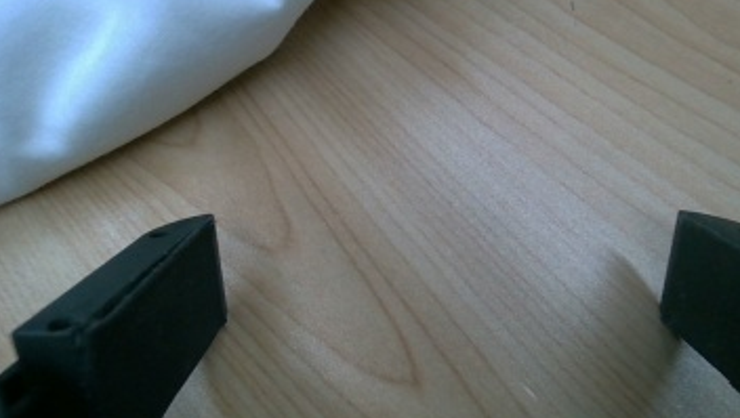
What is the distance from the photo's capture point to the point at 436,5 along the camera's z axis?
5.01 inches

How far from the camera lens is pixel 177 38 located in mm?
95

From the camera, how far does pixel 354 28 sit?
0.412ft

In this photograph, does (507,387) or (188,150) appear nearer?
(507,387)

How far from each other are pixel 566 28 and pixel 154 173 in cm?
11.5

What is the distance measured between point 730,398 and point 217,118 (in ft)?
0.43

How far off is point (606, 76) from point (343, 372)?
99 mm

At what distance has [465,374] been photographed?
0.09m

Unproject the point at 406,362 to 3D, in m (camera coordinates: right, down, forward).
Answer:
(0.008, 0.032, 0.095)

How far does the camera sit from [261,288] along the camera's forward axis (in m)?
0.10

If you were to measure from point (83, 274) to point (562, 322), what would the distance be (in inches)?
4.14

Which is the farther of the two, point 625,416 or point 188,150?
point 188,150

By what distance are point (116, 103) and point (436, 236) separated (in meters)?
0.07

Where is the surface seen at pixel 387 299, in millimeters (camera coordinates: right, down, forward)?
(4, 19, 99)

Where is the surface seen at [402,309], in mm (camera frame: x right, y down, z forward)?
(7, 22, 98)

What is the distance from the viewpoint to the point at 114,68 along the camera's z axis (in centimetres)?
9.6

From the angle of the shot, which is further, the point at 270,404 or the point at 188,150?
the point at 188,150

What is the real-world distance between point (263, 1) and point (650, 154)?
0.10 m

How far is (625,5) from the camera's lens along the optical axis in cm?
12.4

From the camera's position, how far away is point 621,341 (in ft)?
0.31

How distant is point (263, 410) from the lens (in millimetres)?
93
